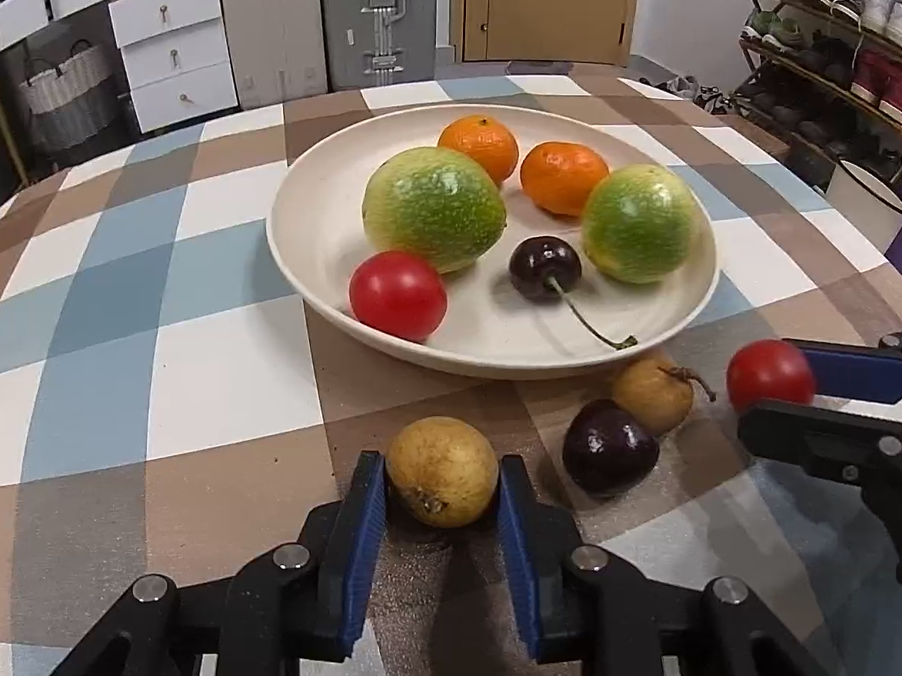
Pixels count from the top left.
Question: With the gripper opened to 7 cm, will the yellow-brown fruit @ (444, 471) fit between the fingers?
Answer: yes

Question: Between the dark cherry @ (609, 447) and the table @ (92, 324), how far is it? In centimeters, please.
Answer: ~21.7 cm

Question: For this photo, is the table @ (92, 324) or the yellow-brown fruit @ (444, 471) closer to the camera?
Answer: the yellow-brown fruit

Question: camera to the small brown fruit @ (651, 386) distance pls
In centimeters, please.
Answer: ~13.1 cm

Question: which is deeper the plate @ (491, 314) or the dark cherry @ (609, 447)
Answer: the plate

